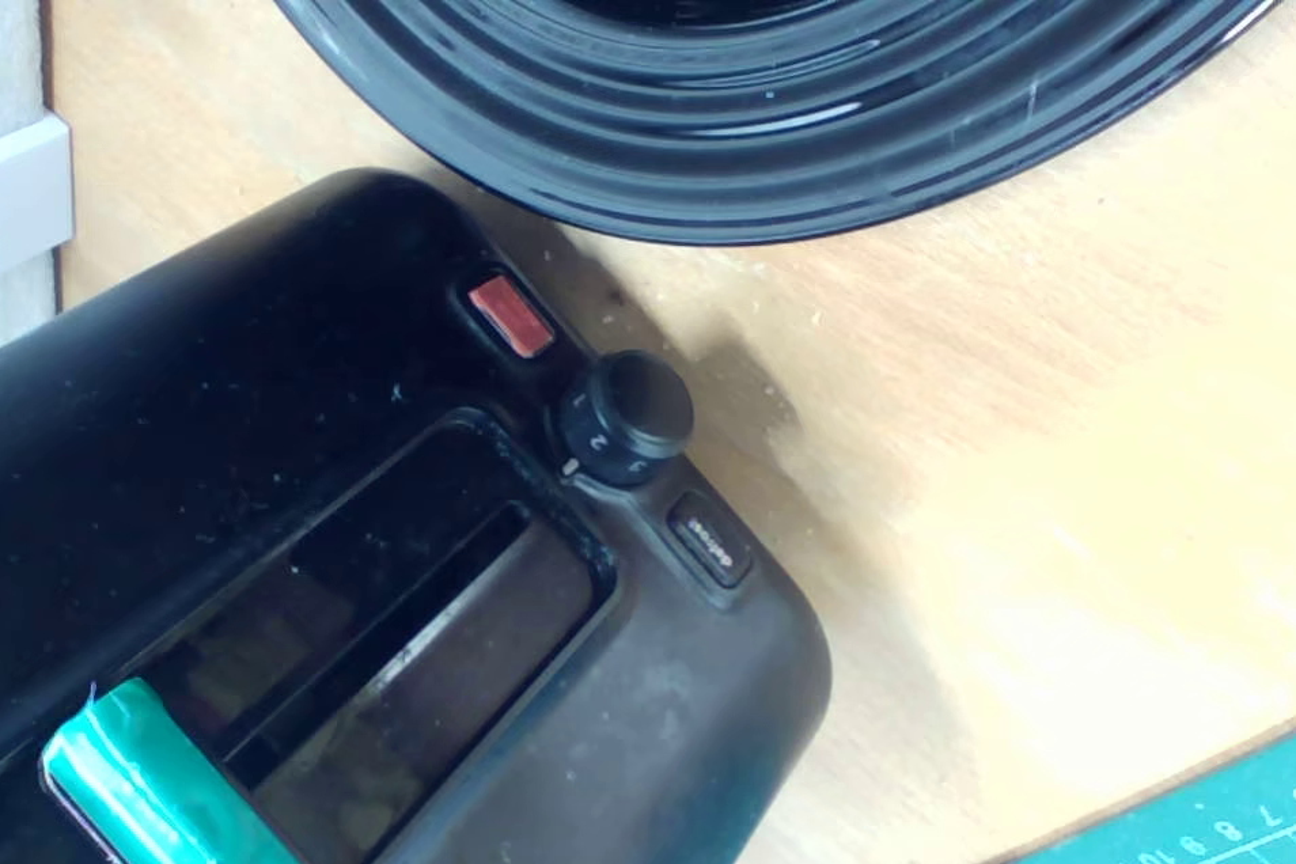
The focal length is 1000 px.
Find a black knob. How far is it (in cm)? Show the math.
Location: (625, 416)
Endpoints: (575, 460), (677, 373)
Size in the image = sqrt((677 - 575)^2 + (460 - 373)^2) = 134 px
Physical size: about 3.8 cm
Distance from the camera = focal length * physical size / size in the image = 1000 * 3.8 / 134 = 28.4 cm
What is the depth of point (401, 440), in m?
0.252
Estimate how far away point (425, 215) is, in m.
0.293
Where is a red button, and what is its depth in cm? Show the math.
Location: (499, 300)
Endpoints: (484, 284), (542, 348)
Size in the image = sqrt((542 - 484)^2 + (348 - 284)^2) = 86 px
Physical size: about 2.5 cm
Distance from the camera = focal length * physical size / size in the image = 1000 * 2.5 / 86 = 29.1 cm
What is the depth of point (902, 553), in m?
0.310
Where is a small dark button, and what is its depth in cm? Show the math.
Location: (704, 527)
Endpoints: (678, 502), (746, 574)
Size in the image = sqrt((746 - 678)^2 + (574 - 502)^2) = 99 px
Physical size: about 2.9 cm
Distance from the camera = focal length * physical size / size in the image = 1000 * 2.9 / 99 = 29.3 cm
